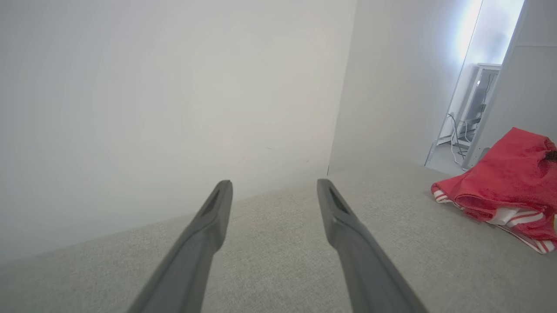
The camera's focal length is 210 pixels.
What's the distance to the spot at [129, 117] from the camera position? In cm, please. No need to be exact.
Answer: 39
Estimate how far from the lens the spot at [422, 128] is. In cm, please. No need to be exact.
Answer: 106
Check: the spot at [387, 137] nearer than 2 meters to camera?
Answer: Yep
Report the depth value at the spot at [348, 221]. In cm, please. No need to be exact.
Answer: 7
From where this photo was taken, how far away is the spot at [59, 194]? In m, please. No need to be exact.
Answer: 0.37
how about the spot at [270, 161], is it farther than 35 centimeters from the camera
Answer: Yep
